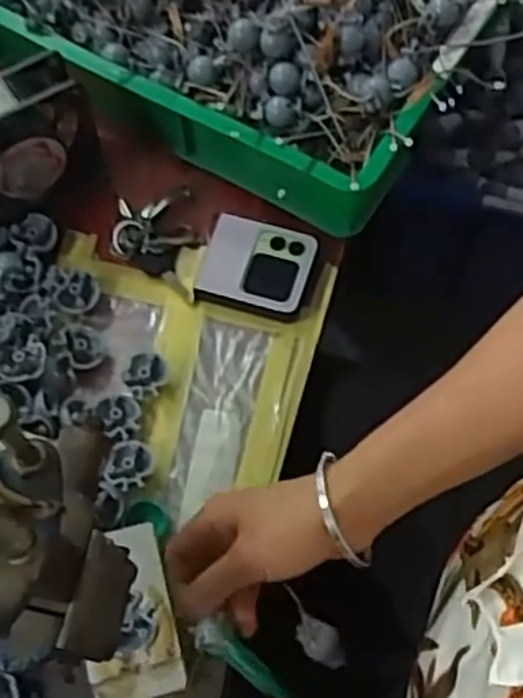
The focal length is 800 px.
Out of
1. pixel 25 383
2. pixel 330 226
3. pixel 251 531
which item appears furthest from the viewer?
pixel 330 226

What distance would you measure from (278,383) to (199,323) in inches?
3.31

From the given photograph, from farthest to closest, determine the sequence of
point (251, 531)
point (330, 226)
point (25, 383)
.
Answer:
point (330, 226) > point (25, 383) > point (251, 531)

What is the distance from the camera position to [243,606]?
44.3 centimetres

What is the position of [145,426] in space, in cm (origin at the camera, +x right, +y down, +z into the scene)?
(-9.2, 6.1, 63.3)

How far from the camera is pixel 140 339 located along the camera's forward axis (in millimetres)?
673

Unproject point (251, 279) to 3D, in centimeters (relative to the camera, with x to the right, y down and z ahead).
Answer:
(-0.8, -5.7, 66.7)

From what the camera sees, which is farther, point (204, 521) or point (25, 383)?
point (25, 383)

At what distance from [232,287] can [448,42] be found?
0.281 metres

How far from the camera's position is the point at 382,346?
3.844 ft

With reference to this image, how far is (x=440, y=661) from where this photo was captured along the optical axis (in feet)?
1.297

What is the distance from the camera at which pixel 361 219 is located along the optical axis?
67.7cm

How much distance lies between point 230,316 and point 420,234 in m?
0.485

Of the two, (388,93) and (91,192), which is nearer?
(388,93)

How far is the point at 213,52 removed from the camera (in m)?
0.703

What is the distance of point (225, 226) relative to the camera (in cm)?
69.8

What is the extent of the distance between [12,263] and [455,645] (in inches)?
18.84

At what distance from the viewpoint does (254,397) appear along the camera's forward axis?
649mm

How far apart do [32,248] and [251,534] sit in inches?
15.18

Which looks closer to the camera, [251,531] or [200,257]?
[251,531]

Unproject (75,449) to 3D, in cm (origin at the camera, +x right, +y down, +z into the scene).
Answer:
(-9.5, 5.2, 41.2)

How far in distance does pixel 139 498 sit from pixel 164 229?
0.808 ft

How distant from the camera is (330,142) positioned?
68.9 cm
